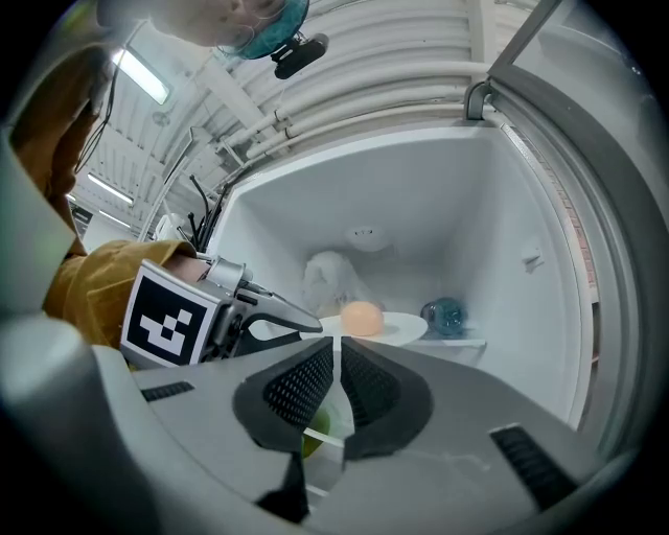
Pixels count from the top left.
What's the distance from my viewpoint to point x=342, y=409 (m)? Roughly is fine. 0.42
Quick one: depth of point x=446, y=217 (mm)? 241
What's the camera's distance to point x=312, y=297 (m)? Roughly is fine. 0.42
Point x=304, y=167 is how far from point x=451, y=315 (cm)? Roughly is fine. 35
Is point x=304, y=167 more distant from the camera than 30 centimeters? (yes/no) No
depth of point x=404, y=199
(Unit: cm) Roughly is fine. 23
